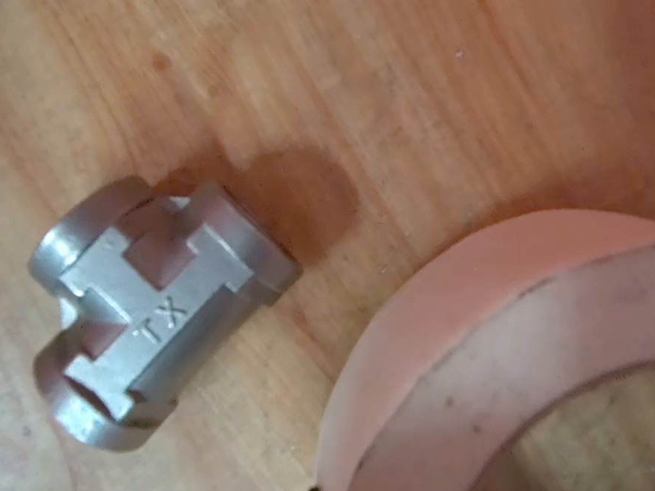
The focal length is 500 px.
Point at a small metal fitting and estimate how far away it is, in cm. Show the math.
Location: (154, 269)
Edges: (55, 226), (200, 362)
Apparent size = sqrt((200 - 55)^2 + (362 - 226)^2) = 199 px
Real size: about 3.4 cm
Distance from the camera = focal length * real size / apparent size = 500 * 3.4 / 199 = 8.5 cm
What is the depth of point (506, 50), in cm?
12.2
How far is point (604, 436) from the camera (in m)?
0.130
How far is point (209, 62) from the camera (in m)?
0.112
